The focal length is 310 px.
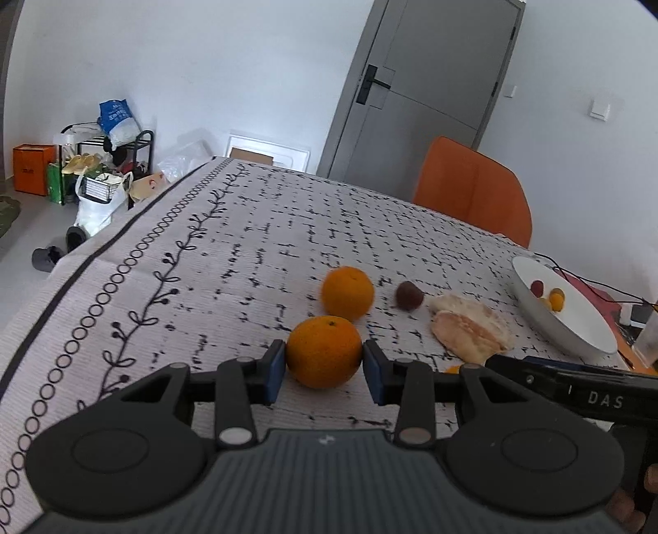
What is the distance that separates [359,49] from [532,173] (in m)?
1.08

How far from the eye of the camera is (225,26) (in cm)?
117.2

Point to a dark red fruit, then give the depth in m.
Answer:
[408,296], 0.250 m

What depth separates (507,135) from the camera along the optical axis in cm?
134.1

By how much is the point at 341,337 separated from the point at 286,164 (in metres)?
1.63

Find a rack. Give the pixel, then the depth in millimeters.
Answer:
(142,143), 1379 millimeters

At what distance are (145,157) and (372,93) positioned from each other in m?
1.34

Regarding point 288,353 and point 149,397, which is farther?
point 288,353

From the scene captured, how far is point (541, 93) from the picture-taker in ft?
3.45

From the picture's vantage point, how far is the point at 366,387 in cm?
17.4

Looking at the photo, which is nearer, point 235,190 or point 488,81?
point 235,190

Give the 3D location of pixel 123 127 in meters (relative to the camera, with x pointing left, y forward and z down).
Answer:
(1.099, 1.248, -0.793)

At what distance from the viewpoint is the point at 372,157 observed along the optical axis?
1.64 meters

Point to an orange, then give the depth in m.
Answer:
[324,353], 0.134 m

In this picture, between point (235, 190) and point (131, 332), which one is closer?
point (131, 332)

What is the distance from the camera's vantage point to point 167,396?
71mm

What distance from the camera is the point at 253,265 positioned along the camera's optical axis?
236 millimetres

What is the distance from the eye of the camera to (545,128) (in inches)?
41.34

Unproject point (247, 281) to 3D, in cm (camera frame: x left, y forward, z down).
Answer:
(5.8, 22.0, 0.5)

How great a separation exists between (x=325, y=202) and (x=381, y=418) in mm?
309
